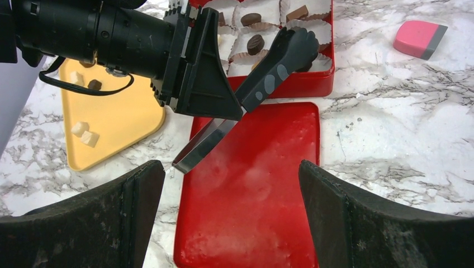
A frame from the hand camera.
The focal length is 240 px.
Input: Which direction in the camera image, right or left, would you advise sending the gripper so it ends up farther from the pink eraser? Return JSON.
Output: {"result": "left"}
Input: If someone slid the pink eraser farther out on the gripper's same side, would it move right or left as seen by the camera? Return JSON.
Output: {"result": "right"}
